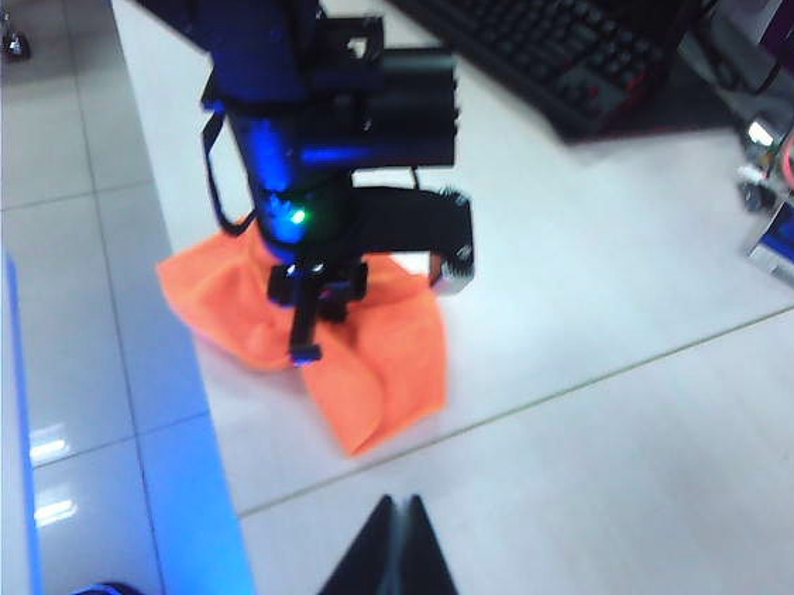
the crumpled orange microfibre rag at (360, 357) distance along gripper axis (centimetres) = 26.8
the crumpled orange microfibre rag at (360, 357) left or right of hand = left
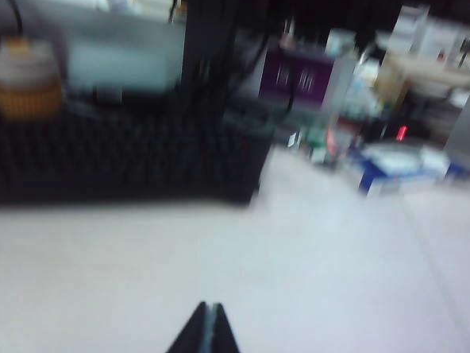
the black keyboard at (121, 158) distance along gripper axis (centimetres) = 32.6
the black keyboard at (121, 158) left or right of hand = left
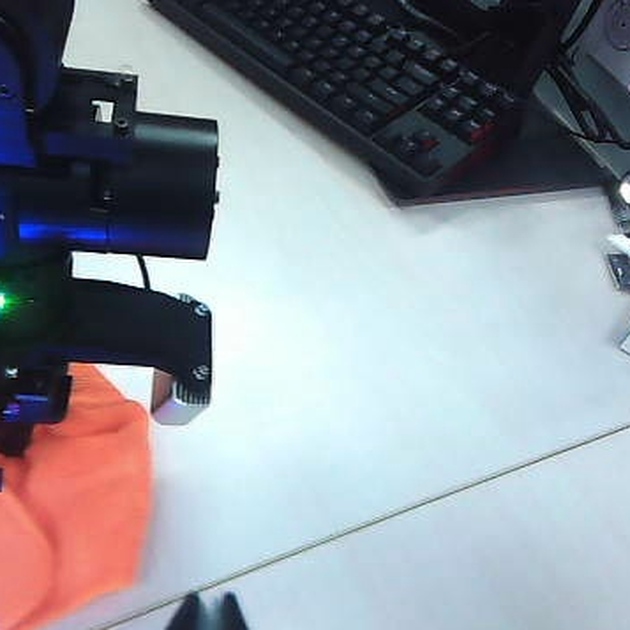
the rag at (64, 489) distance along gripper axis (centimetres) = 23.1
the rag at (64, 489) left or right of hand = left
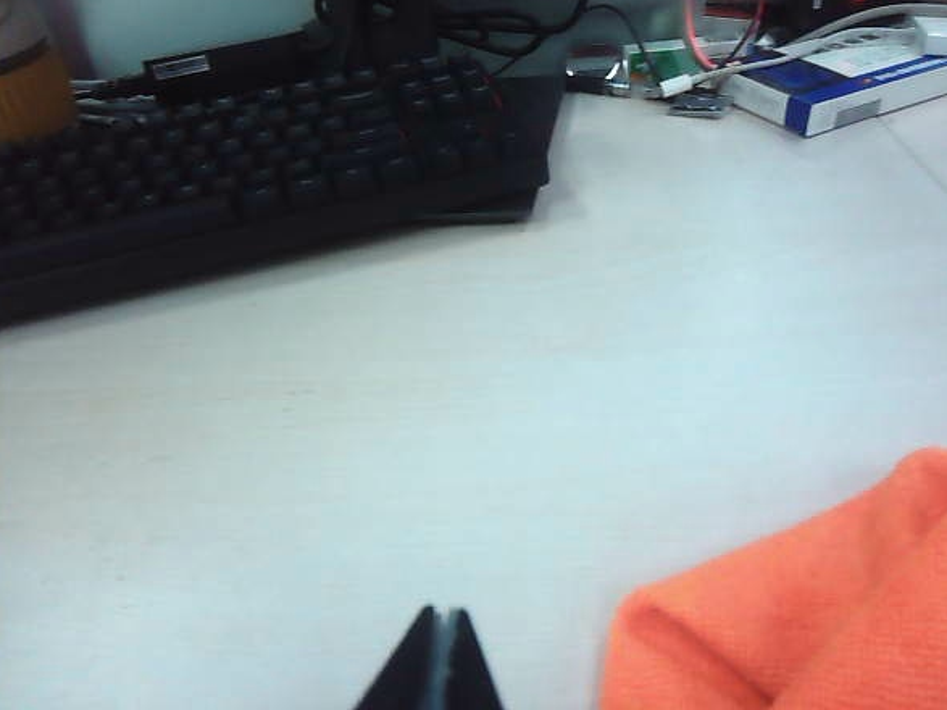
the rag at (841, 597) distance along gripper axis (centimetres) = 8.0
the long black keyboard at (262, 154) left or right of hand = left
